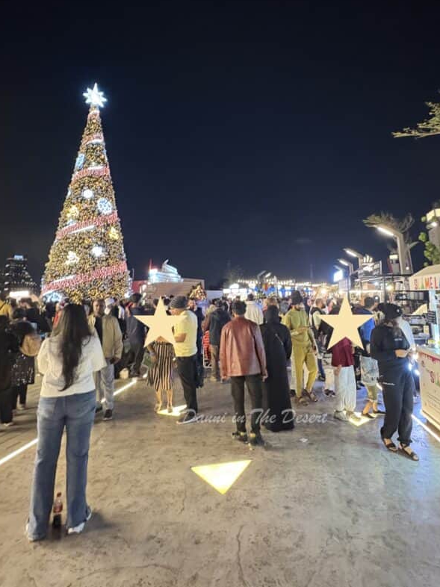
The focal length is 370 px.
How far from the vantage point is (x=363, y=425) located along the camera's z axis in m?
5.73

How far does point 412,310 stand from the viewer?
1825cm

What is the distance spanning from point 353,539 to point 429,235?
34.9 m

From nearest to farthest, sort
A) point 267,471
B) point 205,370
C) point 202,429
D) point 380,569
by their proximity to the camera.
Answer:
1. point 380,569
2. point 267,471
3. point 202,429
4. point 205,370

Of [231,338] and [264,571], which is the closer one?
[264,571]

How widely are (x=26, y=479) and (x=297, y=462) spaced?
9.97 ft

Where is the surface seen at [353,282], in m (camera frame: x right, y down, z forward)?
(7.30, -0.63, 19.44)

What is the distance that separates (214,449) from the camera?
5.01 m

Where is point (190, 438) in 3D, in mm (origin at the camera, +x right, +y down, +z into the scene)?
(-399, 2012, 5451)

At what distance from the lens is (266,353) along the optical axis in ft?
18.1

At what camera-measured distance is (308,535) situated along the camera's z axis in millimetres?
3160

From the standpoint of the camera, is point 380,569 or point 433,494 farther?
point 433,494

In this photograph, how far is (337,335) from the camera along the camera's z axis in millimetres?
5695

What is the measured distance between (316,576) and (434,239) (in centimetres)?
3481

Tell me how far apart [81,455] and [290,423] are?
3294 millimetres

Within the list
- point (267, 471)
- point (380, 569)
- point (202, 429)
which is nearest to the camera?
point (380, 569)

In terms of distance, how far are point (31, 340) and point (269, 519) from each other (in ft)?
13.3

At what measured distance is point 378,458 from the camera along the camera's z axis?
451 cm

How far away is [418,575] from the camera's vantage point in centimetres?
265

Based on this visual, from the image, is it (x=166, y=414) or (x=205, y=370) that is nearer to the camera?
(x=166, y=414)

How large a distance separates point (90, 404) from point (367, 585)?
2.45m

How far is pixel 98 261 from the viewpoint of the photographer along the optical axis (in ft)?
65.7

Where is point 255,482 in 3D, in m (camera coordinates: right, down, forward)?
(0.39, 1.98, 4.10)
